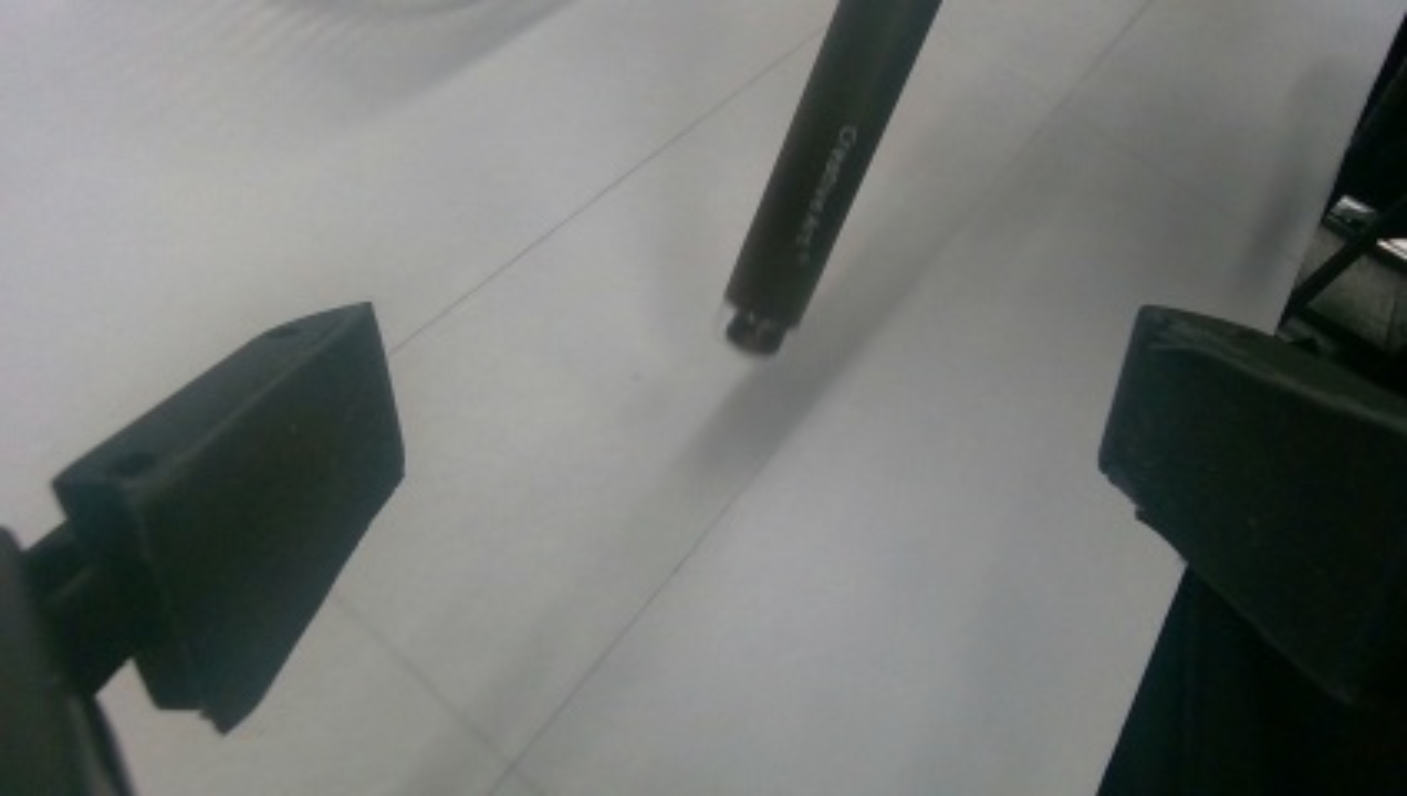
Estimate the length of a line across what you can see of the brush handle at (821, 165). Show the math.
Actual size ~ 1.8 cm
Endpoints: (782, 149), (861, 183)
Size in the image = sqrt((861 - 782)**2 + (183 - 149)**2) = 86 px
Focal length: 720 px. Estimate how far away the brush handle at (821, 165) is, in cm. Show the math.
Distance from the camera = focal length * actual size / size in the image = 720 * 1.8 / 86 = 15.1 cm
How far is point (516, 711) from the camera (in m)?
0.154
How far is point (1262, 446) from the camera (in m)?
0.068
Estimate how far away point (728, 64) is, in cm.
26.5
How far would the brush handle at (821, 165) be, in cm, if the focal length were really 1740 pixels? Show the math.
Distance from the camera = focal length * actual size / size in the image = 1740 * 1.8 / 86 = 36.4 cm
